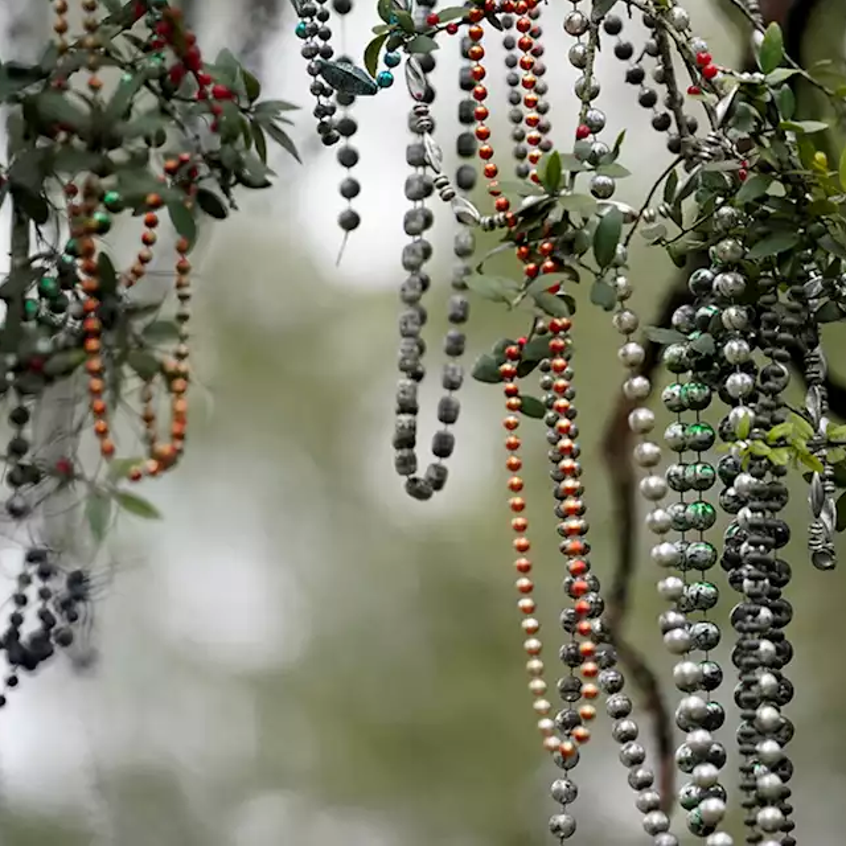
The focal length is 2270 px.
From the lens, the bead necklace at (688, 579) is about 1.027 m away.
